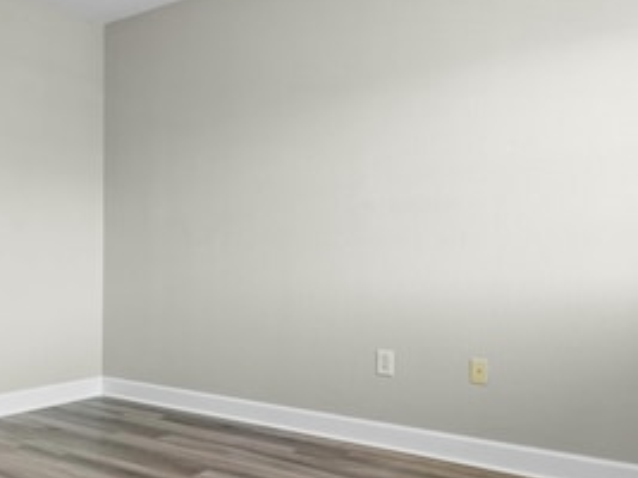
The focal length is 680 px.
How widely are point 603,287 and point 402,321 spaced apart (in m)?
0.88

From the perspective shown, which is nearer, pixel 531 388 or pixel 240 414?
pixel 531 388

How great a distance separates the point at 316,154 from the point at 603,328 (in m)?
1.61

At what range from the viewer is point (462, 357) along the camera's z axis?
3432 millimetres

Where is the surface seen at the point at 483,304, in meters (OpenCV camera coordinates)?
(0.72, 0.31, 3.40)

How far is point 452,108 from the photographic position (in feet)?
11.5

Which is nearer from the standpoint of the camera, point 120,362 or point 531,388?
point 531,388

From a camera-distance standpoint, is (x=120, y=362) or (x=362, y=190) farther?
(x=120, y=362)

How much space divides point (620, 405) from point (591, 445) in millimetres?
209

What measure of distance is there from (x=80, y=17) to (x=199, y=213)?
65.3 inches

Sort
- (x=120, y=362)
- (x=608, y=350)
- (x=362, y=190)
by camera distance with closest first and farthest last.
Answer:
(x=608, y=350) < (x=362, y=190) < (x=120, y=362)

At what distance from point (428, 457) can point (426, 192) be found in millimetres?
1293

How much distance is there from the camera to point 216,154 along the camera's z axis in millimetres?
4164

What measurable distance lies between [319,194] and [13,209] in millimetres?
1886

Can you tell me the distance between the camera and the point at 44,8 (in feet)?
13.8

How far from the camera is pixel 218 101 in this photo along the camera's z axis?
4172mm

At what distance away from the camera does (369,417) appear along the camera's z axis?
11.9 feet

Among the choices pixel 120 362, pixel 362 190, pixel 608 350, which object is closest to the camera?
pixel 608 350

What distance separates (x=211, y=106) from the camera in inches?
165

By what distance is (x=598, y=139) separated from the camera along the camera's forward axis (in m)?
3.19

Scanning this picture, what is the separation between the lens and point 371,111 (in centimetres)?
370

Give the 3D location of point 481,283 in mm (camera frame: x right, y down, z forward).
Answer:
(712, 213, 3410)

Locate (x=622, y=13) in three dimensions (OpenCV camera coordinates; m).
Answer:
(1.18, -0.92, 3.17)
